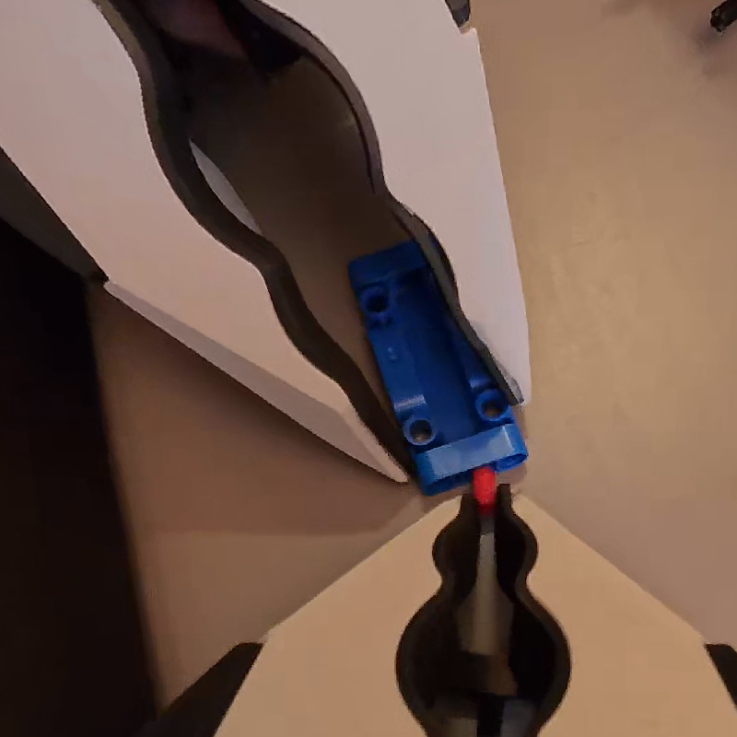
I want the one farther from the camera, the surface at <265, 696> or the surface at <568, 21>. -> surface at <568, 21>
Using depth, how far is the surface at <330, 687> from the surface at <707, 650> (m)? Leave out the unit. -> 0.047
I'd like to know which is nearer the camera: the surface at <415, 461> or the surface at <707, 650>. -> surface at <707, 650>
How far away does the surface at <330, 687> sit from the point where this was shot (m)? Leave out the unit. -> 0.082
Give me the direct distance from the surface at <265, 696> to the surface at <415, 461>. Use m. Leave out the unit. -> 0.079
